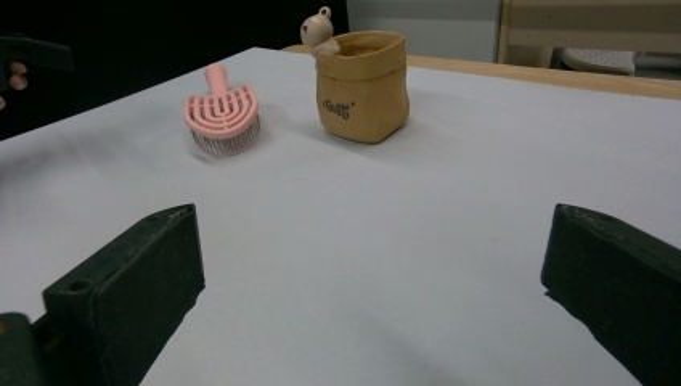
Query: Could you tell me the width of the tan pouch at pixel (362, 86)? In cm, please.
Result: 7.6
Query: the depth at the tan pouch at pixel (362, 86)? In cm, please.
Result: 27.4
